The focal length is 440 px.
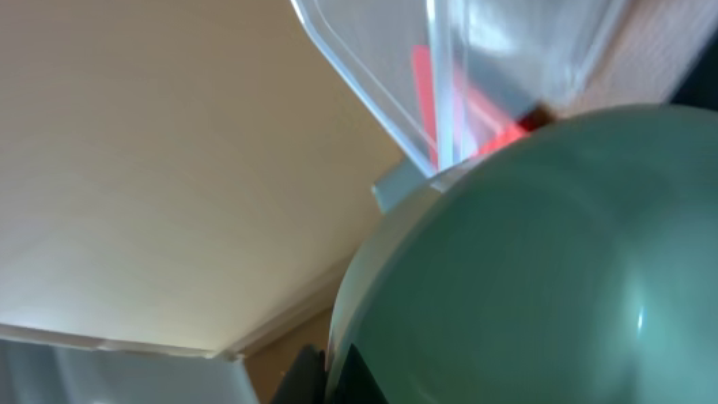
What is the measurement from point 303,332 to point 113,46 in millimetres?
1071

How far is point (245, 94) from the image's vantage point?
0.617 m

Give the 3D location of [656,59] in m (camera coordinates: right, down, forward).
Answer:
(0.142, -0.069, 0.220)

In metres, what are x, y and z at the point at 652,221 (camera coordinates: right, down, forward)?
(0.076, 0.005, 0.119)

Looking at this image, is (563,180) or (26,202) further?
(26,202)

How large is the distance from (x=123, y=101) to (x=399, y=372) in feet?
1.705

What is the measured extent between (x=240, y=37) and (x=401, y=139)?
33.6 cm

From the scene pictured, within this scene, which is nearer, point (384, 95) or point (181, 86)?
point (384, 95)

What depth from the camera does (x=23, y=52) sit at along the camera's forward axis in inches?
15.96

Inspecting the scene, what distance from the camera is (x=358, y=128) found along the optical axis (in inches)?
33.51

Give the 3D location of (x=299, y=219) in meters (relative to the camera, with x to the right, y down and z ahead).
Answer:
(-0.136, 0.040, 1.000)

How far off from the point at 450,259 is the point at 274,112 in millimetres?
605

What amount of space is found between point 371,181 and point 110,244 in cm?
58.2

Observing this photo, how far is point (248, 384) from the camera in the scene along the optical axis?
1.360 m

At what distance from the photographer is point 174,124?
58.5 centimetres

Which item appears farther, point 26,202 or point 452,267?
point 26,202

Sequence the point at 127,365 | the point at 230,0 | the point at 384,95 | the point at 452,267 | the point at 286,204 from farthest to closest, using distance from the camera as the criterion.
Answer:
the point at 127,365, the point at 286,204, the point at 230,0, the point at 384,95, the point at 452,267

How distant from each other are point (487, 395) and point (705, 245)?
0.067m

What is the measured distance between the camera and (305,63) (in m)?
0.638

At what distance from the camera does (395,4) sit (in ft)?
1.167

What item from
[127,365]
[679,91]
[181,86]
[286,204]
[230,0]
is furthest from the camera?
[127,365]

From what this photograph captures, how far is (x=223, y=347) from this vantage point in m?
1.355

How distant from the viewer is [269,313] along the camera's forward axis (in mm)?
1350
